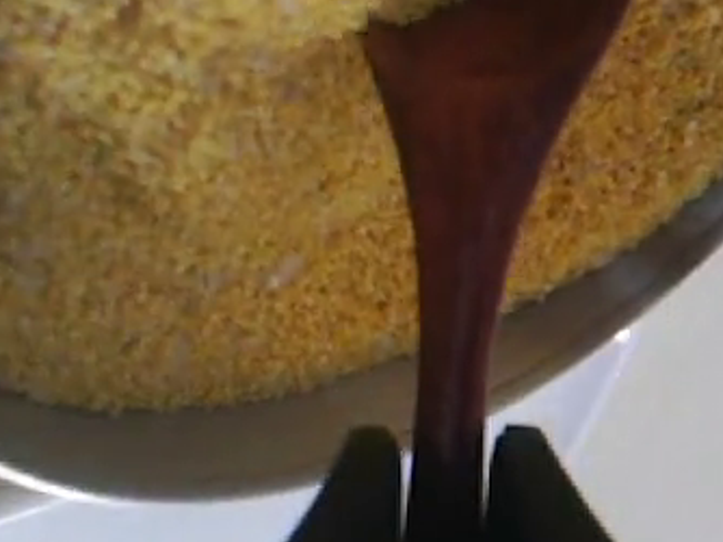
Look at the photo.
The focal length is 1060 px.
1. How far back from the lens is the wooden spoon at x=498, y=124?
Around 106 mm.
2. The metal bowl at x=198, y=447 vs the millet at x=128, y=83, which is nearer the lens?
The millet is the nearer one.
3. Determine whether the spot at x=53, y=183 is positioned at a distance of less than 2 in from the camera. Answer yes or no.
no
